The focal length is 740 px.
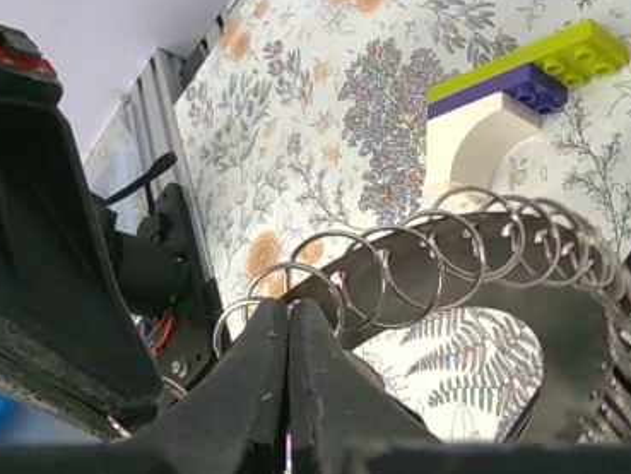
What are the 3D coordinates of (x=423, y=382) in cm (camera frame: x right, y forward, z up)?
(5.6, 39.1, -7.6)

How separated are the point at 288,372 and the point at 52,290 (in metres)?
0.080

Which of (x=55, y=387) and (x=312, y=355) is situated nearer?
(x=312, y=355)

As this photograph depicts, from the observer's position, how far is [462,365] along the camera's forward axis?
37.4 centimetres

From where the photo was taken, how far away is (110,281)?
0.577ft

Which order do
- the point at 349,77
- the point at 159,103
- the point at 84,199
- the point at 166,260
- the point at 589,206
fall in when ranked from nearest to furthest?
1. the point at 84,199
2. the point at 589,206
3. the point at 349,77
4. the point at 166,260
5. the point at 159,103

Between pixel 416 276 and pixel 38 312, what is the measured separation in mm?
81

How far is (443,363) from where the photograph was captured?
1.258 ft

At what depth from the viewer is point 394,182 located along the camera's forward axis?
450mm

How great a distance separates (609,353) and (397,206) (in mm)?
230

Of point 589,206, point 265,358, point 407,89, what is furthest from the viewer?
point 407,89

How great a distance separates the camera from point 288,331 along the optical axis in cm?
12.1

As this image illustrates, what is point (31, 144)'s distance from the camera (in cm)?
18.3

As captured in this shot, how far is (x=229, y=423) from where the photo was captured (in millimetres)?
82

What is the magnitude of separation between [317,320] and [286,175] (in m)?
0.422

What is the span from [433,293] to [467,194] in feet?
0.744

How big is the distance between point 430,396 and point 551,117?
15.4 cm

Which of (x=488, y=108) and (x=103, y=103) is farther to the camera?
(x=103, y=103)

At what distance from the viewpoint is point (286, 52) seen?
0.592 meters

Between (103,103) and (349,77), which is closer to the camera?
(349,77)

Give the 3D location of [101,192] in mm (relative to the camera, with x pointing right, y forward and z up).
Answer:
(-236, 809, 49)

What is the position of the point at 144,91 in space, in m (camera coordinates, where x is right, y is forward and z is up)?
(-0.186, 0.796, 0.158)

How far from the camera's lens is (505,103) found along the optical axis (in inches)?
14.10
